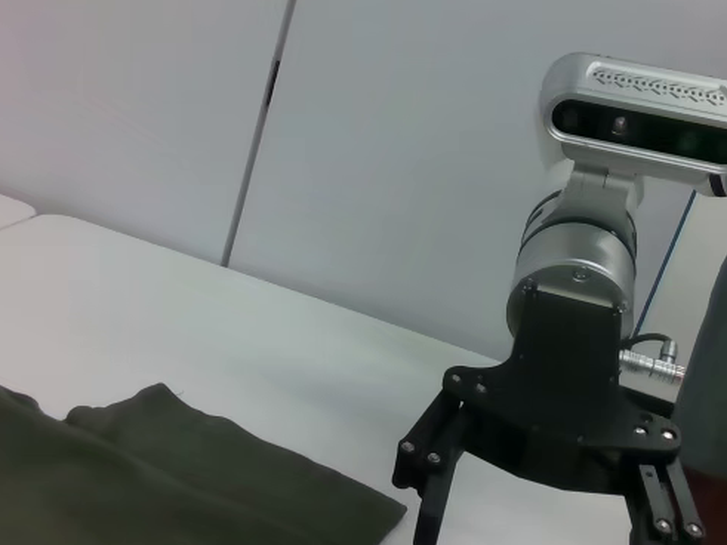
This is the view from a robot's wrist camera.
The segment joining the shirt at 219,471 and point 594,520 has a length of 0.251 m.
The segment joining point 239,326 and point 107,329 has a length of 0.111 m.
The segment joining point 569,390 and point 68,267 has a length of 0.486 m.
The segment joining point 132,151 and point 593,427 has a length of 0.581 m.
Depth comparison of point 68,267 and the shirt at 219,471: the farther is point 68,267.
